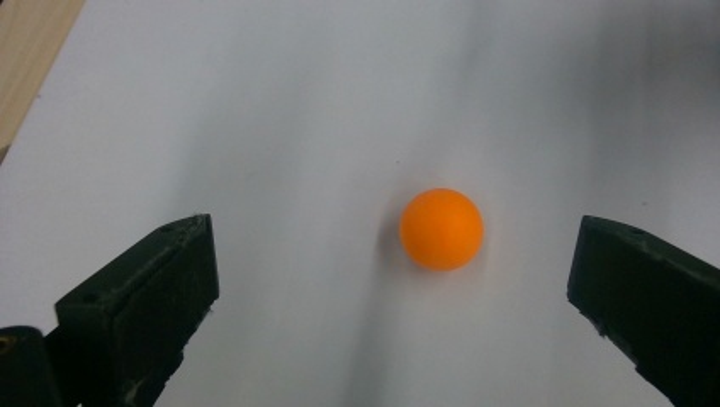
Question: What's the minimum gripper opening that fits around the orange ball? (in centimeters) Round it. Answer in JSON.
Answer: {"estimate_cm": 4}

